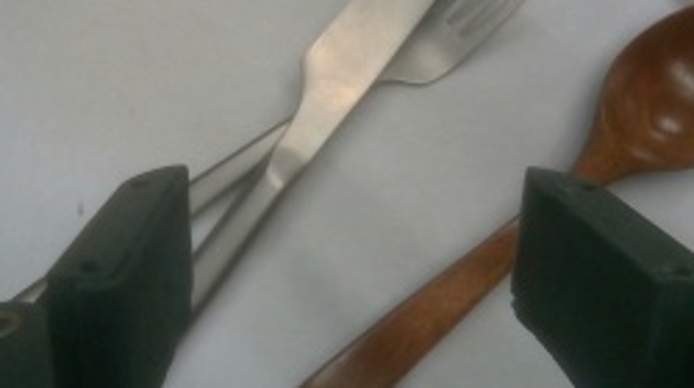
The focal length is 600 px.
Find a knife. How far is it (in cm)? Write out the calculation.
Pixel: (362, 37)
Edge pixels: (306, 57), (359, 97)
Size in the image = sqrt((359 - 306)**2 + (97 - 57)**2) = 66 px
Actual size ~ 1.9 cm
Depth = focal length * actual size / size in the image = 600 * 1.9 / 66 = 17.3 cm
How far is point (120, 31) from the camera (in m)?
0.19
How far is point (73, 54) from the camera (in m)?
0.19
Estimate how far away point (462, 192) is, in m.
0.17
